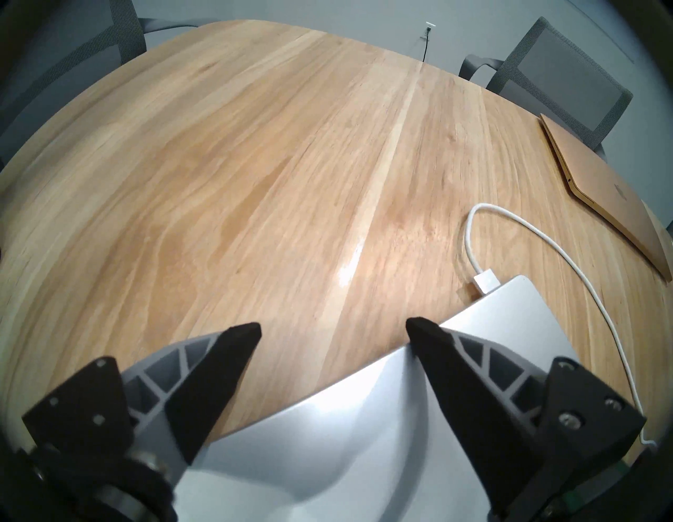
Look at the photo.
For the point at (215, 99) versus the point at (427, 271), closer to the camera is the point at (427, 271).
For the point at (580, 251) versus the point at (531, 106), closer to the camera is the point at (580, 251).
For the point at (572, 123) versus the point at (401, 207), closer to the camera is the point at (401, 207).
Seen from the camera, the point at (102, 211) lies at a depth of 5.2 inches.
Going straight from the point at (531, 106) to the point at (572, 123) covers 6.6 inches.
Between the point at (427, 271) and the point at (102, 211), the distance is 8.0 inches.
